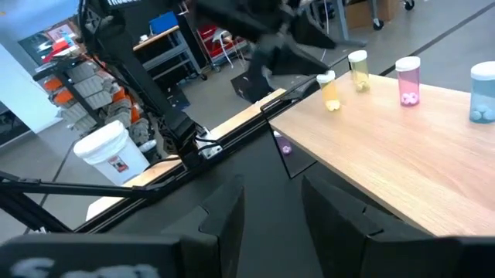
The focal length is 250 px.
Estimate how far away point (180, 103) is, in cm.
358.3
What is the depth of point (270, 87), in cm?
286.6
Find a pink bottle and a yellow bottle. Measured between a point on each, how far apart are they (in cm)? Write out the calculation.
Pink bottle: at (407, 64), depth ≈ 30.9 cm
Yellow bottle: at (358, 57), depth ≈ 38.3 cm
Difference in the image plane ≈ 4.4 cm
Depth difference = 38.3 - 30.9 = 7.4 cm
Total distance = √(difference in the image plane² + depth difference²) = √(4.4² + 7.4²) = 8.6 cm
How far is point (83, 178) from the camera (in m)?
2.834
